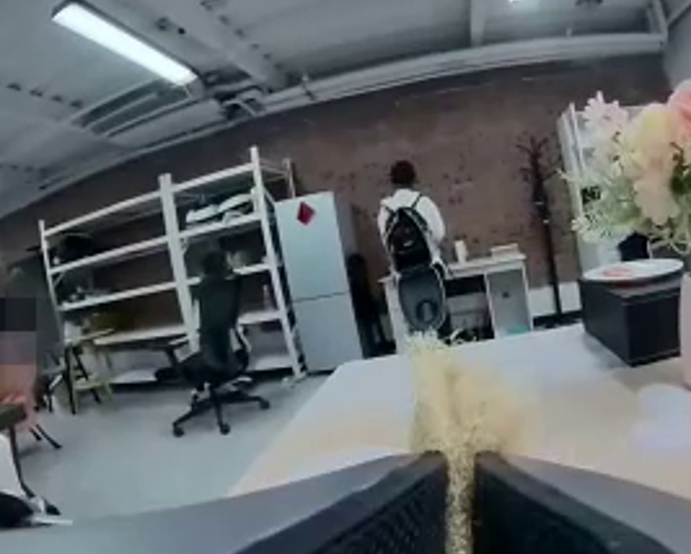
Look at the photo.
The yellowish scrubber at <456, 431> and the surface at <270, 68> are 3.79m apart.
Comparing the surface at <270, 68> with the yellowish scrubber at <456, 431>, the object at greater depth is the surface at <270, 68>.
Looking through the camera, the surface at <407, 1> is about 2.58m away.
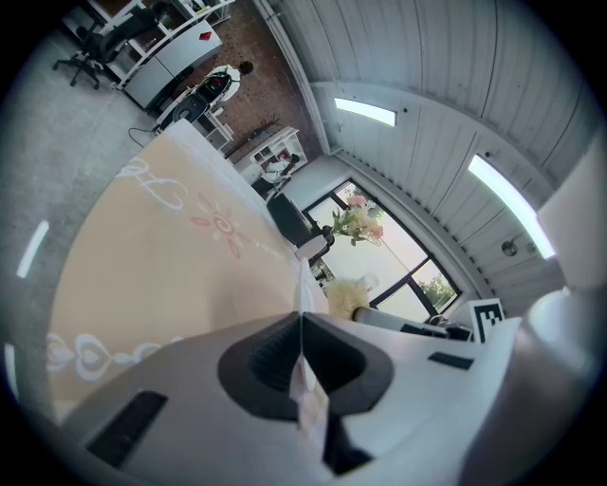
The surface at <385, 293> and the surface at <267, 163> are 3.53m apart.
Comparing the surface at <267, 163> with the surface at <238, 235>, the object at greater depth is the surface at <267, 163>.
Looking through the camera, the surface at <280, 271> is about 0.30m away.
